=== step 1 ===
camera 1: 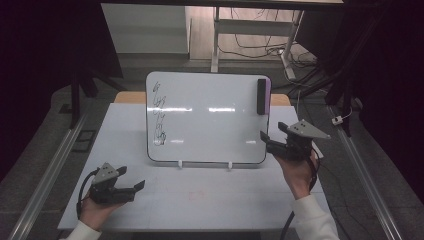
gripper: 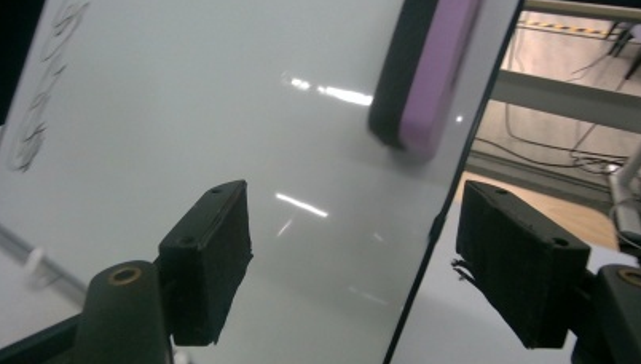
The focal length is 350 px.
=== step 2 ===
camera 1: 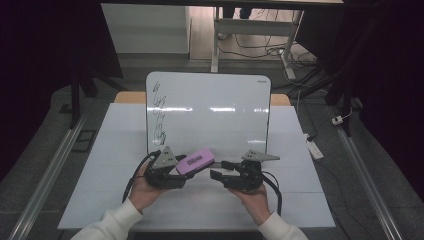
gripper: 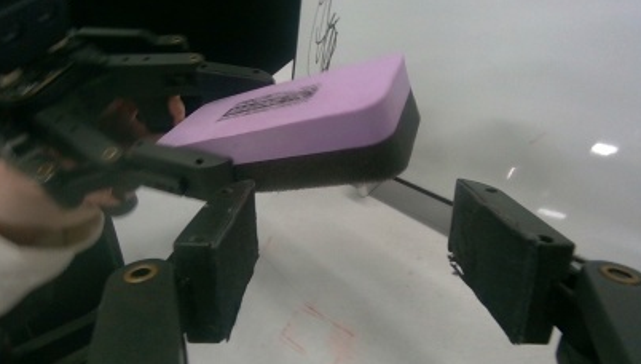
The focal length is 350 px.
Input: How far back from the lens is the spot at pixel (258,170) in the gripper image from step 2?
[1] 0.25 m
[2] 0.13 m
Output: 2
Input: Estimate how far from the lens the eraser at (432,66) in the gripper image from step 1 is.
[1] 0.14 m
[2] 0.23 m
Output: 1
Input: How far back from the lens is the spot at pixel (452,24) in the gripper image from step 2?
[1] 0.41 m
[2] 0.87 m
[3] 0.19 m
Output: 3
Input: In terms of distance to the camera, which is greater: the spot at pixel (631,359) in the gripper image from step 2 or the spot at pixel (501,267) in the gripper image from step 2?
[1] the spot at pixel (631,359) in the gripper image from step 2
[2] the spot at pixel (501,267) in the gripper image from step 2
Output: 2
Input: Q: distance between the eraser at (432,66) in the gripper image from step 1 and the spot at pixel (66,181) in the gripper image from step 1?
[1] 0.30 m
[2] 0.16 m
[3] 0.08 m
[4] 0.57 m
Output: 1
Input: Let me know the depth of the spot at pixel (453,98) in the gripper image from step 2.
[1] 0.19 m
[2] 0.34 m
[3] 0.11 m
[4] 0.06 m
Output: 1
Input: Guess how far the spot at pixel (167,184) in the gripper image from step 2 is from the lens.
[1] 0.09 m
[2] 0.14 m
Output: 2
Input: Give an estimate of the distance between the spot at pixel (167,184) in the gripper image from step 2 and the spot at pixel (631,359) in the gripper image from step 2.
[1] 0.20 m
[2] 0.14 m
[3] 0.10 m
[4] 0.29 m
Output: 2
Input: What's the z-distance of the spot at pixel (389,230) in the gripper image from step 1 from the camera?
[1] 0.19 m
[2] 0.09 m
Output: 1
